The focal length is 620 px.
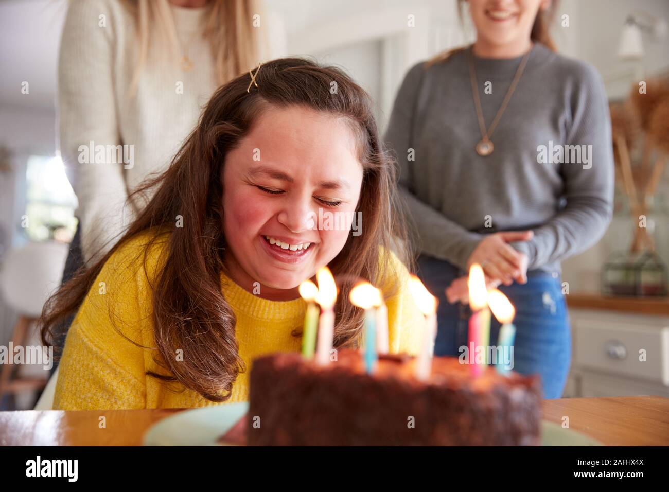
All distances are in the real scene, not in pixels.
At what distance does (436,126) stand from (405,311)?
506mm

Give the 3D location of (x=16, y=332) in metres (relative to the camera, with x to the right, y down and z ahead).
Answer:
(-1.83, 0.50, 3.58)

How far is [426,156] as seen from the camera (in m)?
1.36

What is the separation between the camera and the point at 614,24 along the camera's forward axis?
2965mm

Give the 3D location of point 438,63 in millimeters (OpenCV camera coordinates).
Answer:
(239, -421, 1434)

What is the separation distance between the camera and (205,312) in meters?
0.83

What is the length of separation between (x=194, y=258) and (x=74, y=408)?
247mm

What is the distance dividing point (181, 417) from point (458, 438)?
9.0 inches

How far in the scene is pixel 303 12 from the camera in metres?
3.18

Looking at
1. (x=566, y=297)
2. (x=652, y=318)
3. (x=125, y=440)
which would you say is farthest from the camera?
(x=566, y=297)

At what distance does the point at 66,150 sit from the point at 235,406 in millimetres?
916

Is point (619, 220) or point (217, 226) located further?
point (619, 220)

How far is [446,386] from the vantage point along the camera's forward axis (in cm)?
42

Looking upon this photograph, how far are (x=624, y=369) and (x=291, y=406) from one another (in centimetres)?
203

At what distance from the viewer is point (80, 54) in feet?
4.15

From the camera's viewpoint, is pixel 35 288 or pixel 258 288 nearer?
pixel 258 288

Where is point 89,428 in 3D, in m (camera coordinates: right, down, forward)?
(-0.20, 0.15, 0.52)

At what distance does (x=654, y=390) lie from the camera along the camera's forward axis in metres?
2.08

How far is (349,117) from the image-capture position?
95 cm

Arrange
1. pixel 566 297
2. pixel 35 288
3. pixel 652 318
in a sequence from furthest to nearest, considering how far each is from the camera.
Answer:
pixel 35 288 > pixel 566 297 > pixel 652 318

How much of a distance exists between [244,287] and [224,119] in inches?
10.3

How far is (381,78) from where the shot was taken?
3.03 metres

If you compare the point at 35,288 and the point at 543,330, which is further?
the point at 35,288
